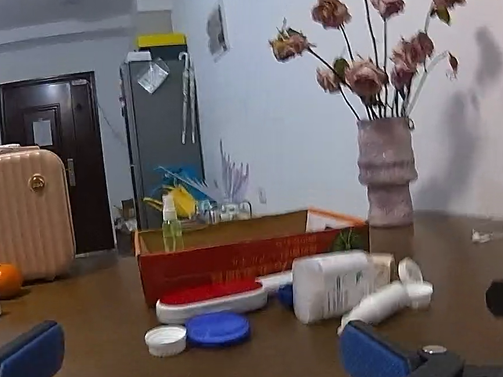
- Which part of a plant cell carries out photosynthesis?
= The chloroplast
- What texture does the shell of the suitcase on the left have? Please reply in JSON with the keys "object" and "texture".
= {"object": "suitcase", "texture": "vertical ridges"}
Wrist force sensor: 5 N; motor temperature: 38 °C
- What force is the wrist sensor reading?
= The wrist force sensor is reading 5 N.
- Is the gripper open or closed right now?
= Open
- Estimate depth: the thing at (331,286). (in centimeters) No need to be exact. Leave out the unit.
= 43
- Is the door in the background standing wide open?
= No, it's shut.
